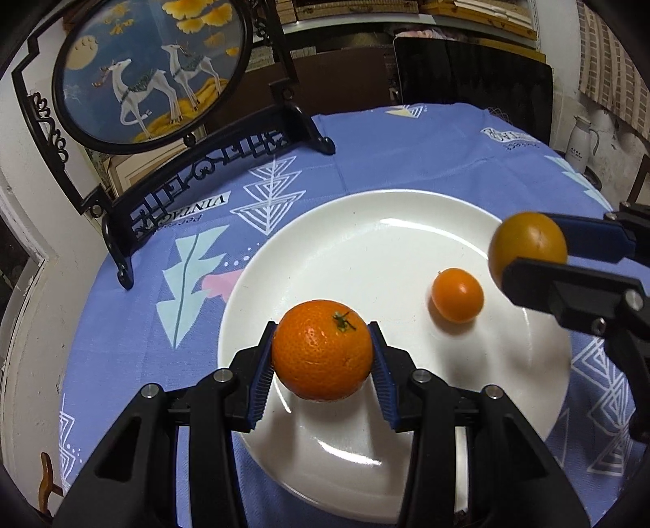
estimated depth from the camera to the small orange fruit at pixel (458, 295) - 14.3 cm
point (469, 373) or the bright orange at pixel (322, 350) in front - the bright orange at pixel (322, 350)
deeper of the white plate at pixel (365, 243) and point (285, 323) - the white plate at pixel (365, 243)
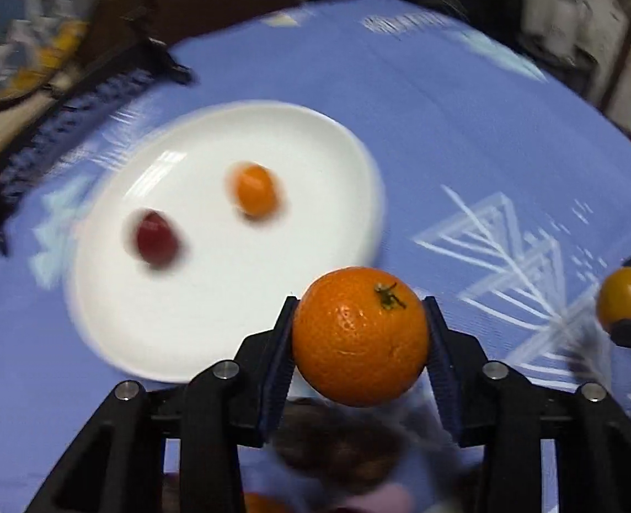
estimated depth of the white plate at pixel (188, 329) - 21.4 cm
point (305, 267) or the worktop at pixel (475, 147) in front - point (305, 267)
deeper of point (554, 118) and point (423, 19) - point (423, 19)
